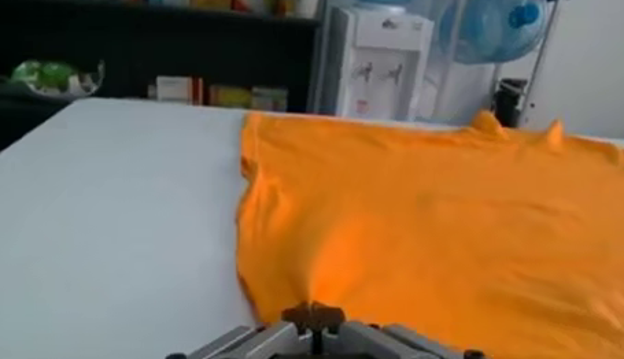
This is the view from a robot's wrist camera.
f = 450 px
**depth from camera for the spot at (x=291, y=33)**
approximately 1.81 m

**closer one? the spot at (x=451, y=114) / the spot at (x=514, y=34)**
the spot at (x=514, y=34)

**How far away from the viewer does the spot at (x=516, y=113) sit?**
approximately 1.89 m

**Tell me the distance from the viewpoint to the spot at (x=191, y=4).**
approximately 1.66 m

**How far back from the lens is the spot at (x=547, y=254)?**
approximately 0.38 m

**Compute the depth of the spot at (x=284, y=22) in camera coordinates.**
approximately 1.58 m

